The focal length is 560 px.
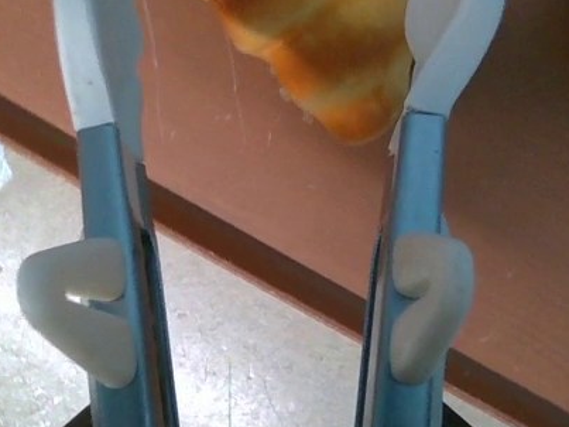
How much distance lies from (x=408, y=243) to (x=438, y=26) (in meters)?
0.04

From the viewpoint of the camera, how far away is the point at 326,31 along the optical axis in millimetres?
143

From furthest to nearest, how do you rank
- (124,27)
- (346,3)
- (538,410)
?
(538,410)
(346,3)
(124,27)

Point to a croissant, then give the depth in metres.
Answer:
(292, 2), 0.141 metres

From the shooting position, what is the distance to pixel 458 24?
0.297ft

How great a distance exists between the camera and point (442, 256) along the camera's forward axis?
0.246 ft

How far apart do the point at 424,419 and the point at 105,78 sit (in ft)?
0.23

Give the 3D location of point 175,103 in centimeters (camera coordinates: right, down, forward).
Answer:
(-3.4, -3.4, 17.2)

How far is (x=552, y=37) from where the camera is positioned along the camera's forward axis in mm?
166

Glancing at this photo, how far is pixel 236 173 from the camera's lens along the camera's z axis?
176 millimetres

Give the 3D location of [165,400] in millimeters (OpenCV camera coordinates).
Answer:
(-17, 27, 77)

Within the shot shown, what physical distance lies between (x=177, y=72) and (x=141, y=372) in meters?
0.12

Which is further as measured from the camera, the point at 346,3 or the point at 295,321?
the point at 295,321

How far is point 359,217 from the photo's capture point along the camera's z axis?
177 mm

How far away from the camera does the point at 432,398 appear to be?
0.251ft

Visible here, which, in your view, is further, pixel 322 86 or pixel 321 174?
pixel 321 174

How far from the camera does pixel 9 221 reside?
183 millimetres

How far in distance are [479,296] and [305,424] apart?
75mm
